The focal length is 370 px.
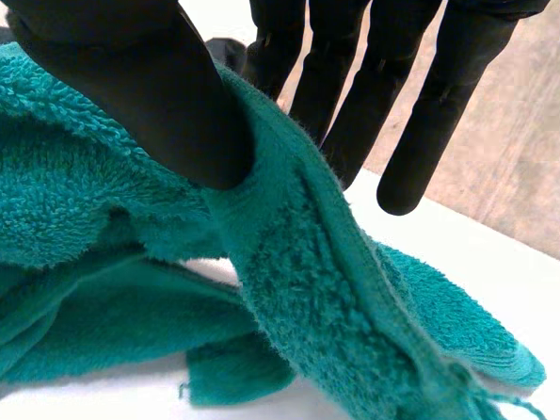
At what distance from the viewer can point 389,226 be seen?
46.2 centimetres

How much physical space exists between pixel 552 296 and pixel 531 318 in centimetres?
9.8

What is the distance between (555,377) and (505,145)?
1.366ft

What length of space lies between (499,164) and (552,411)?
448 millimetres

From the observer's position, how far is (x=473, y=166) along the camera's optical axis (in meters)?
0.612

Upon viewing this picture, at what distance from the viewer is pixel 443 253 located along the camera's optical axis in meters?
0.426

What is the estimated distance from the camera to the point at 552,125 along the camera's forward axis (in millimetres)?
532

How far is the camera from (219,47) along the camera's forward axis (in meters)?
0.481

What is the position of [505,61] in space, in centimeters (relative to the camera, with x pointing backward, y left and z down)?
(-56.3, -35.2, -23.1)

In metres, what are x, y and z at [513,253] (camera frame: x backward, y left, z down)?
(-0.510, -0.326, 0.061)

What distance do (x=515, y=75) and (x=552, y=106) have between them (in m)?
0.072

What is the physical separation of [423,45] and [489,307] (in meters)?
0.493

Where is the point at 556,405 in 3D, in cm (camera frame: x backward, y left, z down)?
(-23.5, -17.7, 12.5)

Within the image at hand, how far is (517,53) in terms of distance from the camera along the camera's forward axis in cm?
55.2

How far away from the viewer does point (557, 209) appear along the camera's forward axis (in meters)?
0.539

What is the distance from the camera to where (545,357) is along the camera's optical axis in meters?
0.282

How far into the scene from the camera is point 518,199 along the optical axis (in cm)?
57.3

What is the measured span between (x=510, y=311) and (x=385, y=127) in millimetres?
451
